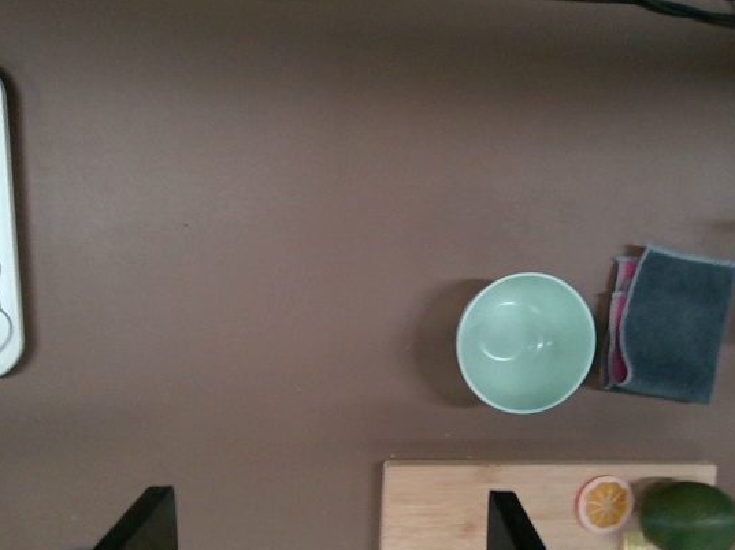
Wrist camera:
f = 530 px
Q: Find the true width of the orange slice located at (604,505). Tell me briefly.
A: Roughly 56 mm.
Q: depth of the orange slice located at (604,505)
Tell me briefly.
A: Roughly 503 mm from the viewpoint.
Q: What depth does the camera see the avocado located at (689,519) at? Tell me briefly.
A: I'd say 458 mm.
